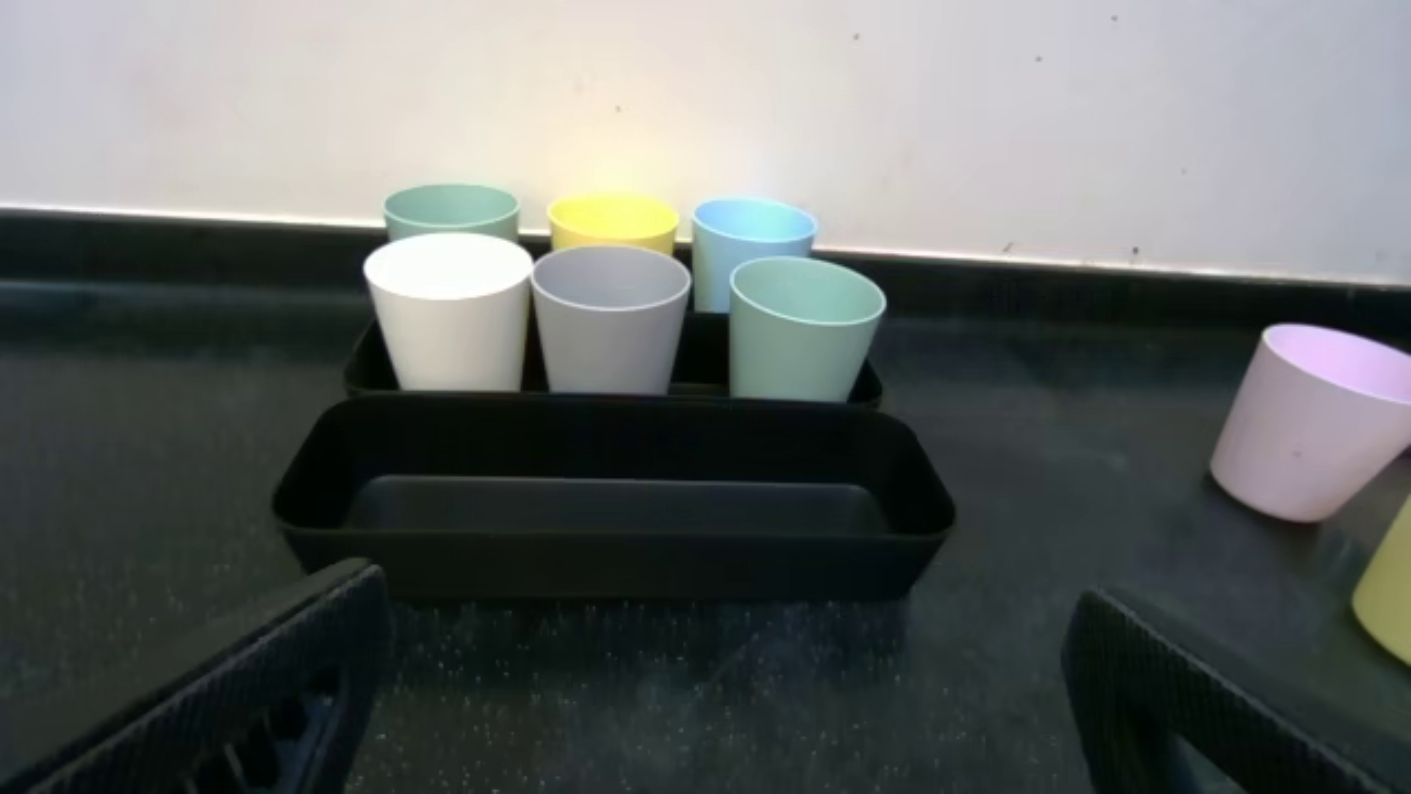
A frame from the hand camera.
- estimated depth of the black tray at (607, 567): 271 mm.
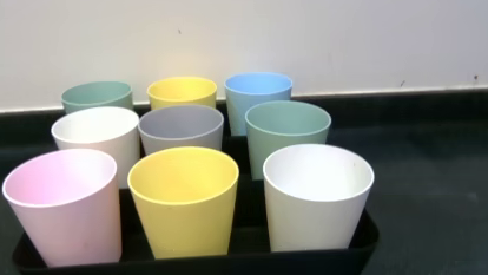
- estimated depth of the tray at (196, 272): 268 mm.
